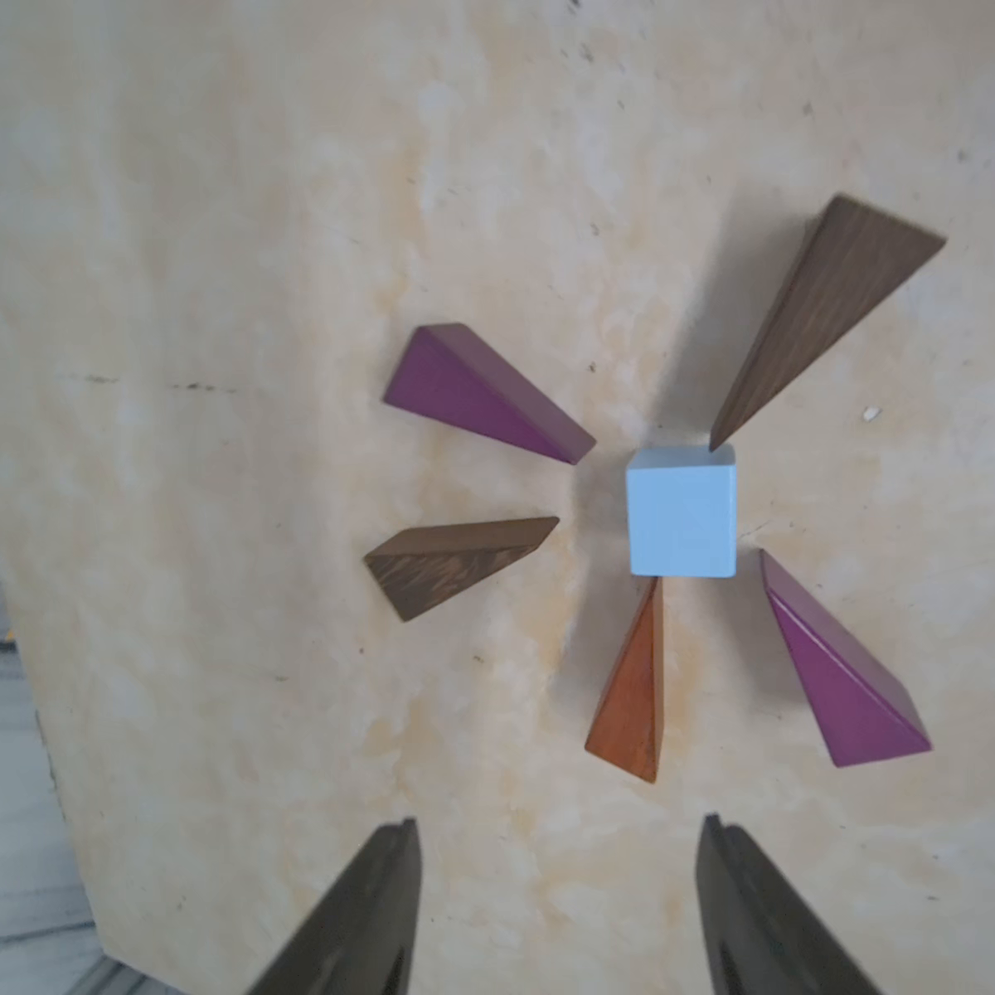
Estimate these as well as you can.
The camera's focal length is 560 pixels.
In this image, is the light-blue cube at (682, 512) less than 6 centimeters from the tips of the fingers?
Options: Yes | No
No
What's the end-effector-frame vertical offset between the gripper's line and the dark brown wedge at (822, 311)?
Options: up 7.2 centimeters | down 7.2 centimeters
up 7.2 centimeters
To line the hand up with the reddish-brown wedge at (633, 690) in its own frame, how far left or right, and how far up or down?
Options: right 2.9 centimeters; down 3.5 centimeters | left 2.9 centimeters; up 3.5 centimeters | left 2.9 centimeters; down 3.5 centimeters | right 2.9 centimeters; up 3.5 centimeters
right 2.9 centimeters; down 3.5 centimeters
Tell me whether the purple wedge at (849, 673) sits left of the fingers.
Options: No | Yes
No
